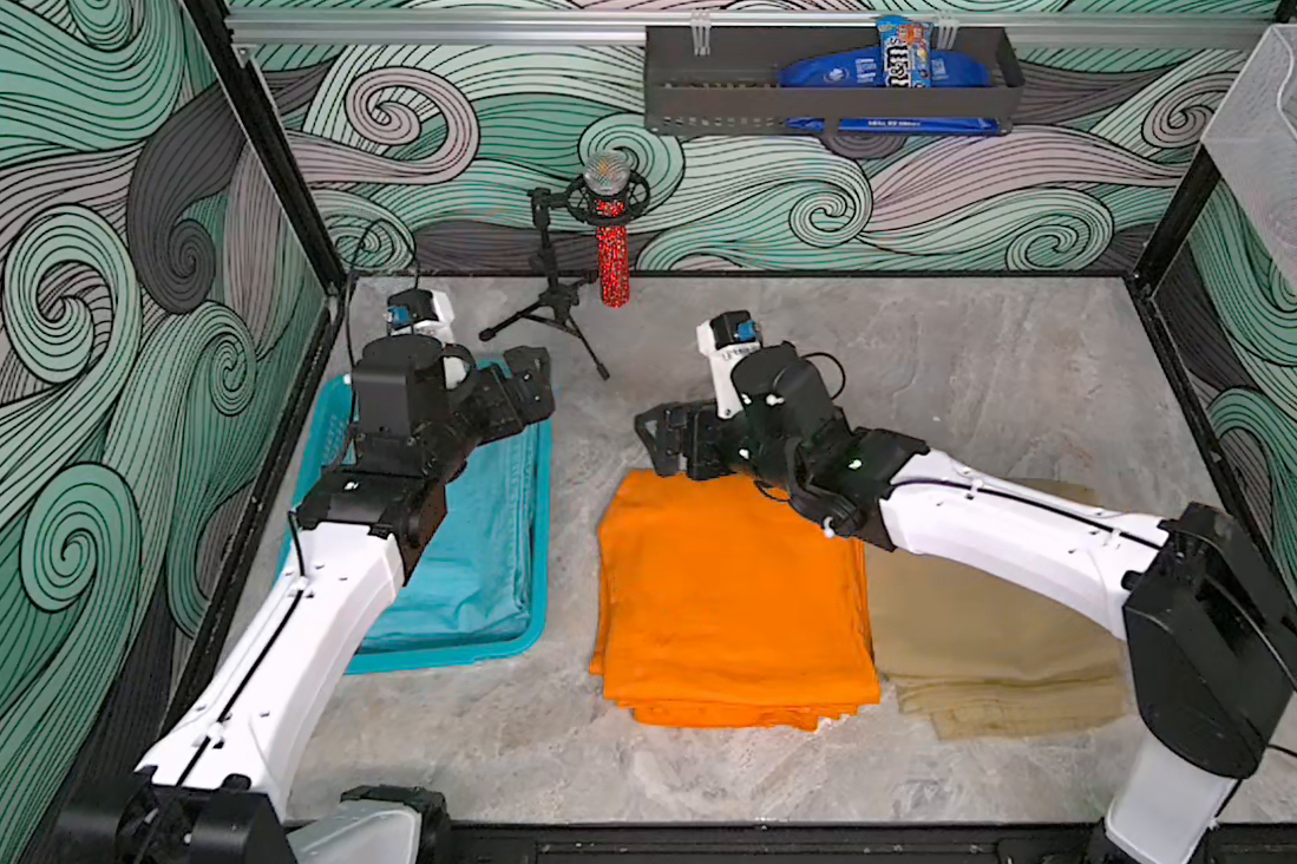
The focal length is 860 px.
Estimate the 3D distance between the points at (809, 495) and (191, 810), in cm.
41.8
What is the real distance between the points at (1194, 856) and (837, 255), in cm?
81.3
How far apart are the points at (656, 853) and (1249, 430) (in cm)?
84.9
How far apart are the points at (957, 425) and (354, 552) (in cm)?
76.1
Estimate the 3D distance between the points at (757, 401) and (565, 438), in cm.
47.2
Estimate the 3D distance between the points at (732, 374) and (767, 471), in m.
0.089
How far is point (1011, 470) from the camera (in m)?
1.026
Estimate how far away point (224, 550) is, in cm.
100.7
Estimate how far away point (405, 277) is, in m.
1.271
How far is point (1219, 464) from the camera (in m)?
1.087
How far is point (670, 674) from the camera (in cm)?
83.7
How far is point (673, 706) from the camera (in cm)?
83.9
